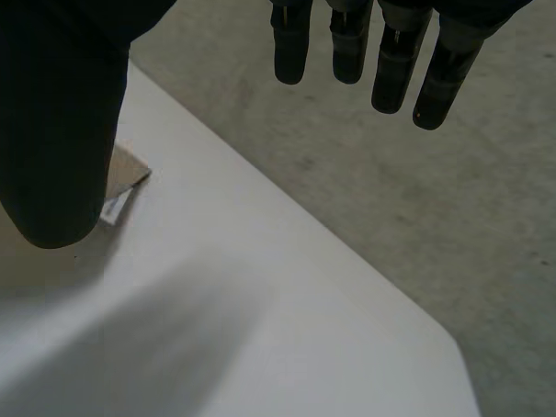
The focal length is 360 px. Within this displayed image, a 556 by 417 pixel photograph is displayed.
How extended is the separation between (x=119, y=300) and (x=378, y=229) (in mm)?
519

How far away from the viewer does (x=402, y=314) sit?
24.37 inches

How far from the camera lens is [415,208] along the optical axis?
26.03 inches

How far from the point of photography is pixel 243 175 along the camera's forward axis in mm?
648

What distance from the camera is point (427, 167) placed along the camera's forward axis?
638mm

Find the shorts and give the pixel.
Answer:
(126, 169)

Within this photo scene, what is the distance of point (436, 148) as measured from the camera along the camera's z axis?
625 millimetres

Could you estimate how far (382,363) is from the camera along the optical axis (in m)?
0.454

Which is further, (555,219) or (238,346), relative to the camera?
(555,219)

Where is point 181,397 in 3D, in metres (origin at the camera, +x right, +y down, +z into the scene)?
(-0.067, 0.131, 0.249)

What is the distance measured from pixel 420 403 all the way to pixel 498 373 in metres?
0.365

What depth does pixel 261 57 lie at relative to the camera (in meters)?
0.671

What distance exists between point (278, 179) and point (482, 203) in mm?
368

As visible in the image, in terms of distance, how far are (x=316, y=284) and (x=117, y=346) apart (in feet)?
0.979

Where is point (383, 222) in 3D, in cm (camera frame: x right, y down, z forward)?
(19.9, 2.7, 68.4)

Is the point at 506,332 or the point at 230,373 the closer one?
the point at 230,373

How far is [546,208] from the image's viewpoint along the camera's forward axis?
59.9 cm

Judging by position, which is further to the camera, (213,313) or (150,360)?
(213,313)
